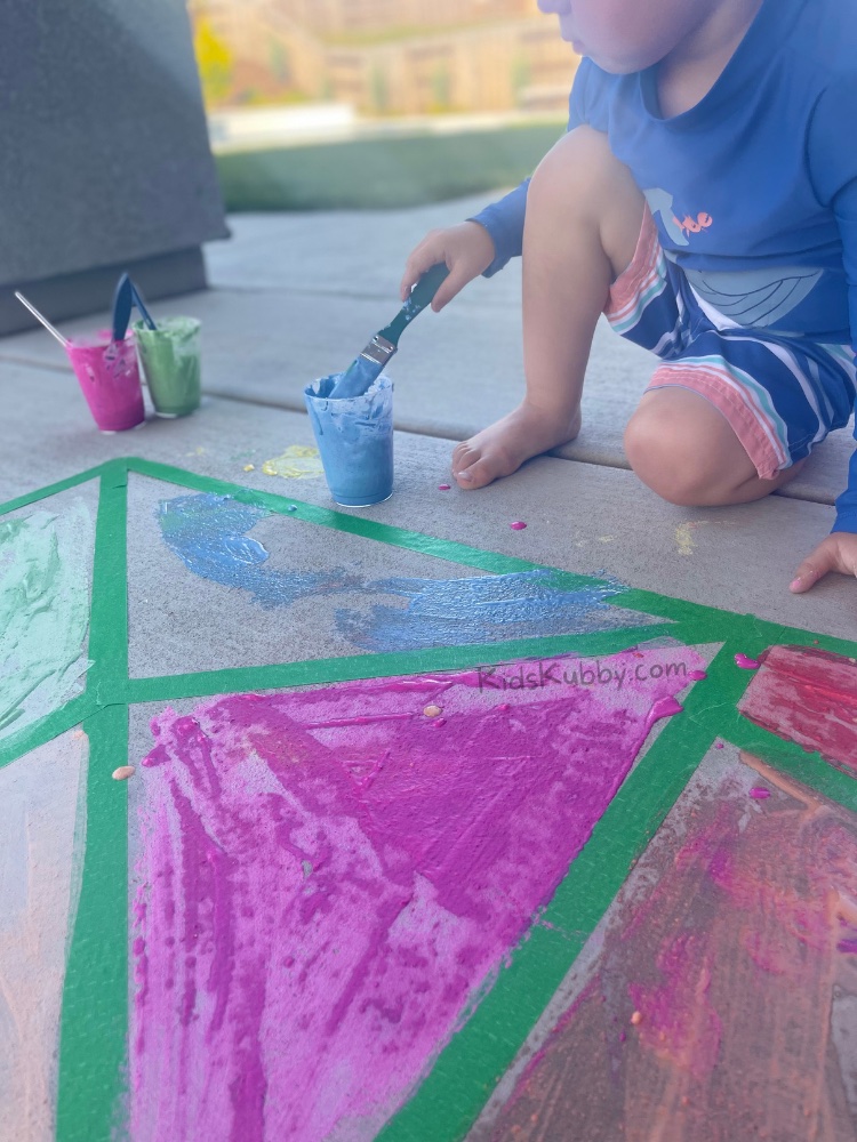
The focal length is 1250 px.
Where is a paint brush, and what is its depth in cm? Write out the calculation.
Position in the image: (389, 337)
Edge pixels: (341, 397), (445, 265)
Apparent span = sqrt((445 - 341)^2 + (397 - 265)^2) = 168 px
True span ≈ 13.1 cm
Distance = focal length * true span / apparent span = 1250 * 13.1 / 168 = 97.5 cm
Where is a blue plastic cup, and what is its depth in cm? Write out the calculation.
Position in the image: (354, 440)
Edge pixels: (341, 374), (367, 506)
Apparent span = sqrt((367 - 341)^2 + (506 - 374)^2) = 135 px
True span ≈ 10.6 cm
Distance = focal length * true span / apparent span = 1250 * 10.6 / 135 = 98.1 cm
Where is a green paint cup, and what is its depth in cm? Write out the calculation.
Position in the image: (170, 364)
Edge pixels: (165, 319), (177, 416)
Apparent span = sqrt((177 - 165)^2 + (416 - 319)^2) = 98 px
True span ≈ 9.4 cm
Distance = focal length * true span / apparent span = 1250 * 9.4 / 98 = 119.9 cm
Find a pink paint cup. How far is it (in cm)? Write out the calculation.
Position in the image: (109, 380)
Edge pixels: (94, 338), (127, 427)
Apparent span = sqrt((127 - 94)^2 + (427 - 338)^2) = 95 px
True span ≈ 9.0 cm
Distance = focal length * true span / apparent span = 1250 * 9.0 / 95 = 118.4 cm
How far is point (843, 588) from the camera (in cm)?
85.1
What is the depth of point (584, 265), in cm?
98.2
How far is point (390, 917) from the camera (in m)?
0.680
